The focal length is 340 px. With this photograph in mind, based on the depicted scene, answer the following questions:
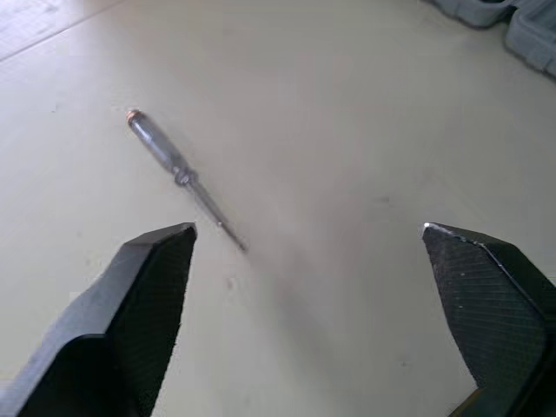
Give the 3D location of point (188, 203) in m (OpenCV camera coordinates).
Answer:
(-0.054, -0.002, 0.207)

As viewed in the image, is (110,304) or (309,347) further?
(309,347)

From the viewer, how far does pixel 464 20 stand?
255 mm

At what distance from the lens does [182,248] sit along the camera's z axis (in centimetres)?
8.9

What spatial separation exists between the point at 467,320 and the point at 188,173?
177 mm

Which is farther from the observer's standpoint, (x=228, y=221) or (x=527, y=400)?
(x=228, y=221)

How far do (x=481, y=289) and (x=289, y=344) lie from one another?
10.9 centimetres

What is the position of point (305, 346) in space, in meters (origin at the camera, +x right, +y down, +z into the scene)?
(0.013, 0.066, 0.162)

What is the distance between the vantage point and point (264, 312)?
172 mm

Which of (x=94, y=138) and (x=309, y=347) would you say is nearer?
(x=309, y=347)

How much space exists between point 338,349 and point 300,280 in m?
0.039

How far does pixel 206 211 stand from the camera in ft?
0.668

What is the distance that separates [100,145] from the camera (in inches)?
9.19

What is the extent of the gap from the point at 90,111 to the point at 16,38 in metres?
0.129

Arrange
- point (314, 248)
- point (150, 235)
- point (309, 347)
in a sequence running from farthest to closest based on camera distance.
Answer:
point (314, 248) > point (309, 347) > point (150, 235)

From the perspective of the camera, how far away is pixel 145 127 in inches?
9.21

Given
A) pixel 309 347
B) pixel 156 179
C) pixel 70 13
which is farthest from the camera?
pixel 70 13

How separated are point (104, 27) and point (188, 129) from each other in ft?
0.494

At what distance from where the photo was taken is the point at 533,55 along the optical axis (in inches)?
8.98

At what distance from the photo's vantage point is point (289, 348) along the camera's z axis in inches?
6.36

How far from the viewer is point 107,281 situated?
0.209 feet

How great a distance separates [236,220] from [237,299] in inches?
1.84

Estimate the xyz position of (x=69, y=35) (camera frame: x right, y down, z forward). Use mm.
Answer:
(-182, -149, 293)
